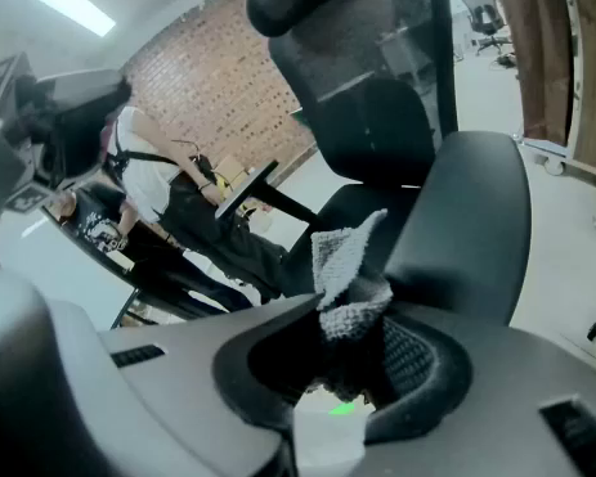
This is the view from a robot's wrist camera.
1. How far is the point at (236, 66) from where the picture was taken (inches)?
approx. 71 in
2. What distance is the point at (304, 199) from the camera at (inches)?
approx. 81 in
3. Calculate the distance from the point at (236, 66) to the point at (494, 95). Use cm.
approx. 294 cm
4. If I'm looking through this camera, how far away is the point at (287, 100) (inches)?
approx. 86 in
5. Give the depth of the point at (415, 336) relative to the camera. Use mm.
approx. 63 mm
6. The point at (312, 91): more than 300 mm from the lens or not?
yes
